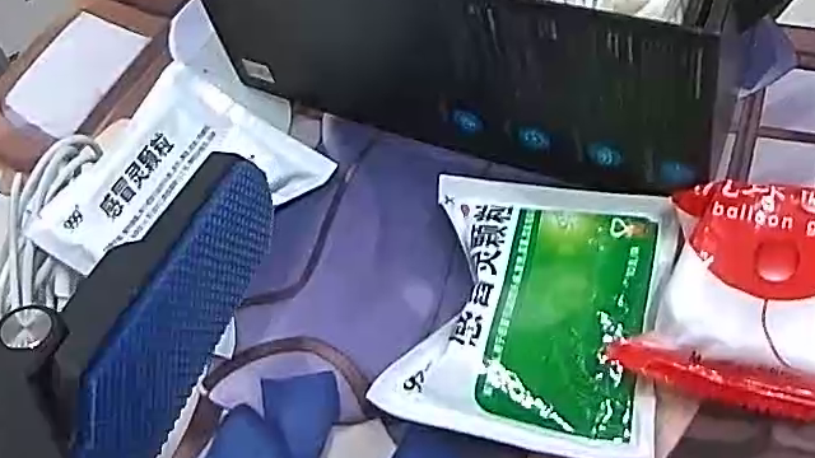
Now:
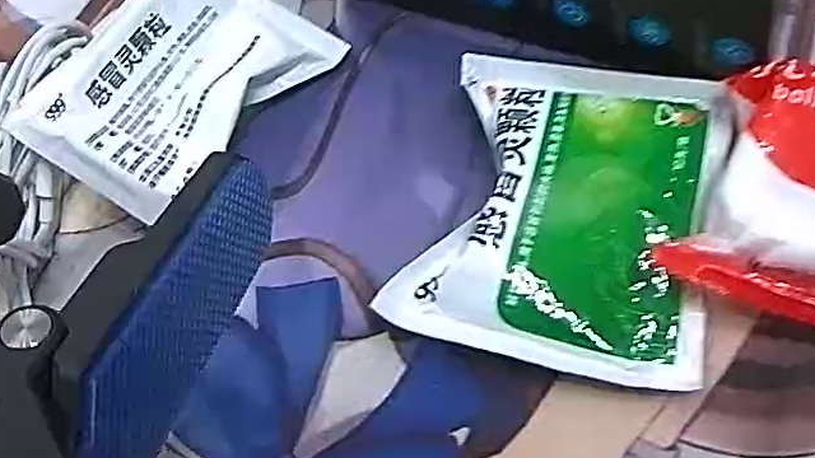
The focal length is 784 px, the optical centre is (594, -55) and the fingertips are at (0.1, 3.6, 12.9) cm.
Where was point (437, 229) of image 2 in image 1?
[421, 329]
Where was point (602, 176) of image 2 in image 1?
[564, 283]
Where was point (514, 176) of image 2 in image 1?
[487, 284]
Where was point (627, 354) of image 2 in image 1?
[588, 434]
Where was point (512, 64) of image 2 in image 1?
[483, 184]
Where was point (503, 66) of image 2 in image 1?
[475, 186]
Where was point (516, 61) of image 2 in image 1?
[486, 182]
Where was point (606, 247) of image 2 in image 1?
[569, 344]
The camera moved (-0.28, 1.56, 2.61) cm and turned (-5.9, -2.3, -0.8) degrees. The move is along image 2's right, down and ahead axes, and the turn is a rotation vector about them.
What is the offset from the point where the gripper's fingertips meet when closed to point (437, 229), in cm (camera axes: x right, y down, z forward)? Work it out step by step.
In image 1: (421, 329)
Lens distortion: too large to triangulate
Estimated depth ~ 17.9 cm
Right of the camera ~ -3.8 cm
Down from the camera ~ 6.9 cm
Offset = (right, down, depth) - fingertips = (-3.8, 6.9, 17.9) - (0.1, 3.6, 12.9) = (-3.9, 3.3, 5.0) cm
Between the fingers? no
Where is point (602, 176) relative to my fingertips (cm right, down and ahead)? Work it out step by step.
In image 1: (564, 283)
Lens distortion: too large to triangulate
Estimated depth ~ 17.4 cm
Right of the camera ~ 0.2 cm
Down from the camera ~ 5.3 cm
Offset = (right, down, depth) - fingertips = (0.2, 5.3, 17.4) - (0.1, 3.6, 12.9) = (0.1, 1.7, 4.5) cm
Between the fingers? no
